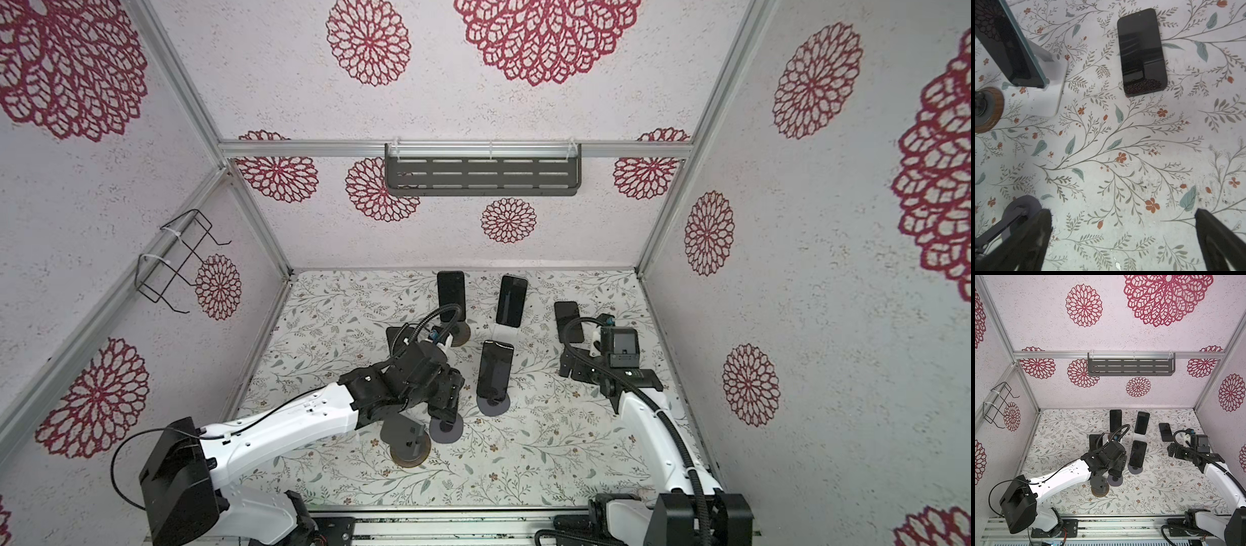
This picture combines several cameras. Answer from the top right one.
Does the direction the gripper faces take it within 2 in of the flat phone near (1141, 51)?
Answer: nope
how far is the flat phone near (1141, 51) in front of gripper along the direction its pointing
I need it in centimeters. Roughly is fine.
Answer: 23 cm
